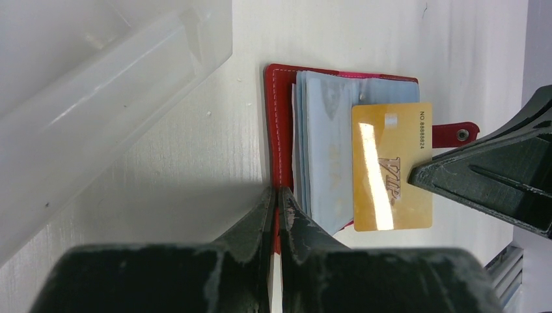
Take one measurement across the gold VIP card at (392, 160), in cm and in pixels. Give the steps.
Actual span ~ 8.2 cm
Edge pixels: (392, 104), (392, 229)
Apparent span = 229 - 104 = 125 px
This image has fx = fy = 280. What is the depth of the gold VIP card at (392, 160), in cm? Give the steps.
Depth = focal length * actual span / apparent span = 280 * 8.2 / 125 = 18.4 cm
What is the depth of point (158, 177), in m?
0.114
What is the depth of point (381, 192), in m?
0.185
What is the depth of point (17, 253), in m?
0.088
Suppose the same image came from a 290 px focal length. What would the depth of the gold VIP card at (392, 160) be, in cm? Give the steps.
Depth = focal length * actual span / apparent span = 290 * 8.2 / 125 = 19.0 cm
